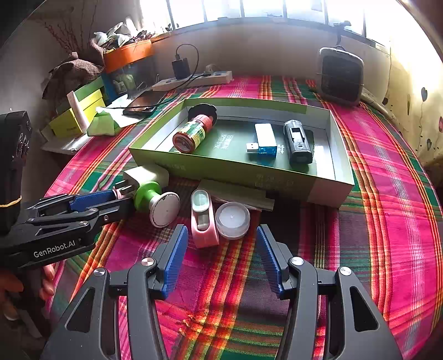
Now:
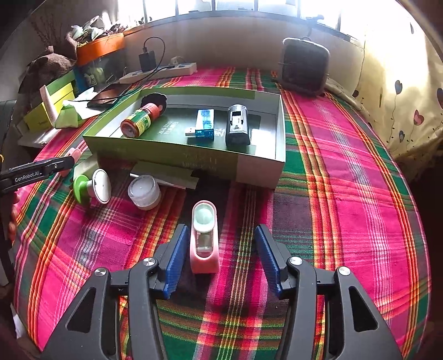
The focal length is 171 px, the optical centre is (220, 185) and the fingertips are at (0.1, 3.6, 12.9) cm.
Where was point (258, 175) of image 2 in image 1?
[328, 196]
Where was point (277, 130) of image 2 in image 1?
[331, 146]
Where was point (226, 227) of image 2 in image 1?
[302, 246]
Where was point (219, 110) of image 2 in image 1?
[273, 124]
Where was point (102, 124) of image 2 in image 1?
[148, 135]
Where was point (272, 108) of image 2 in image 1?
[322, 123]
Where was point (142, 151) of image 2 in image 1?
[207, 169]
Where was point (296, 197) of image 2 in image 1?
[355, 215]
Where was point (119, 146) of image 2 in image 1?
[177, 162]
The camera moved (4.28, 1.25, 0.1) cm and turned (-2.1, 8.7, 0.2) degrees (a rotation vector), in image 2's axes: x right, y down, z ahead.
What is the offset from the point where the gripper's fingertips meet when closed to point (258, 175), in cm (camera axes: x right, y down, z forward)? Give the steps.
In image 1: (328, 196)
Lens distortion: too large to triangulate
Depth by eye ≈ 14.1 cm
Right of the camera = (x - centre x) · depth / focal length = (258 - 220) · 14.1 / 171 = 3.1 cm
Down from the camera = (y - centre y) · depth / focal length = (175 - 185) · 14.1 / 171 = -0.8 cm
From the fingertips = (right, down, depth) - fingertips = (3.1, -0.8, 14.1) - (0.1, 3.6, 12.9) = (3.0, -4.4, 1.2) cm
Between the fingers? no
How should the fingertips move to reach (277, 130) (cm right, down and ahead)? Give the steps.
In image 1: (331, 146)
Lens distortion: too large to triangulate
Depth by eye ≈ 20.2 cm
Right of the camera ≈ 7.3 cm
Down from the camera ≈ -7.1 cm
From the fingertips = (right, down, depth) - fingertips = (7.3, -7.1, 20.2) - (0.1, 3.6, 12.9) = (7.2, -10.7, 7.3) cm
Between the fingers? no
